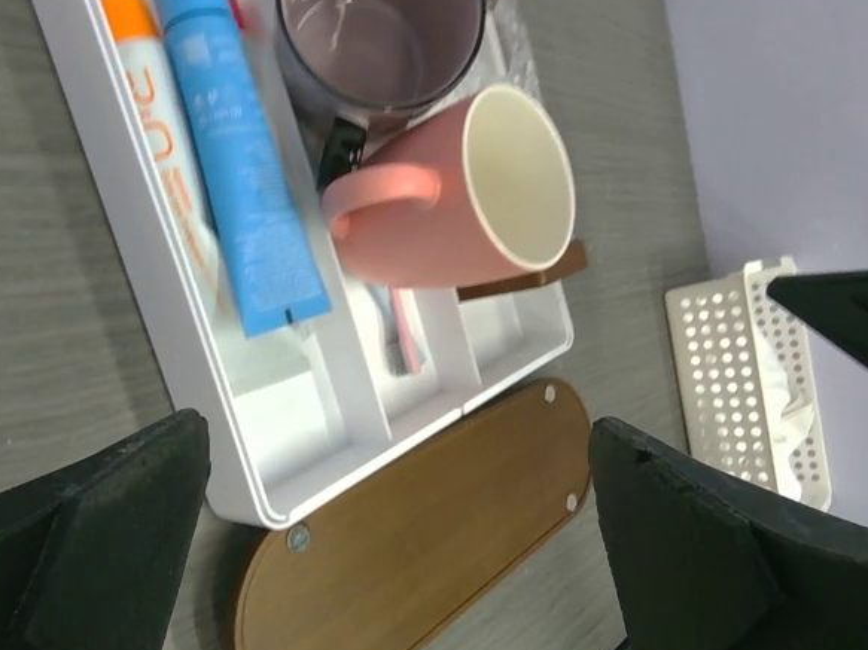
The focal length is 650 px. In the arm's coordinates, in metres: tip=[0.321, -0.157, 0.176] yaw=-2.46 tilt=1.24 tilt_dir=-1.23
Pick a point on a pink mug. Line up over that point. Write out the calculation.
Pink mug: pixel (451, 213)
Where the gripper would land: (120, 448)
Error right in the image ≈ 0.078 m
Error up in the image ≈ 0.093 m
Image right, in the arm's axes = (cos(yaw), sin(yaw)) = (cos(-2.46), sin(-2.46)) = (-0.777, -0.630)
Image up, in the arm's axes = (-sin(yaw), cos(yaw)) = (0.630, -0.777)
Move = error right * image right + error up * image up = 0.078 * (-0.777, -0.630) + 0.093 * (0.630, -0.777) = (-0.002, -0.121) m
Target = tip + move = (0.321, -0.157) + (-0.002, -0.121) = (0.319, -0.278) m
Length of the move = sqrt((-0.002)^2 + (-0.121)^2) = 0.121 m
Lined up before moving (within 0.02 m)? 0.121 >= 0.02, so no
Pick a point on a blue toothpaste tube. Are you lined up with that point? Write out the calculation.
Blue toothpaste tube: pixel (277, 283)
Where the gripper would land: (120, 448)
Error right in the image ≈ 0.038 m
Error up in the image ≈ 0.068 m
Image right, in the arm's axes = (cos(yaw), sin(yaw)) = (cos(-2.46), sin(-2.46)) = (-0.777, -0.630)
Image up, in the arm's axes = (-sin(yaw), cos(yaw)) = (0.630, -0.777)
Move = error right * image right + error up * image up = 0.038 * (-0.777, -0.630) + 0.068 * (0.630, -0.777) = (0.013, -0.077) m
Target = tip + move = (0.321, -0.157) + (0.013, -0.077) = (0.334, -0.234) m
Length of the move = sqrt(0.013^2 + (-0.077)^2) = 0.078 m
Lined up (within 0.02 m)? 0.078 >= 0.02, so no
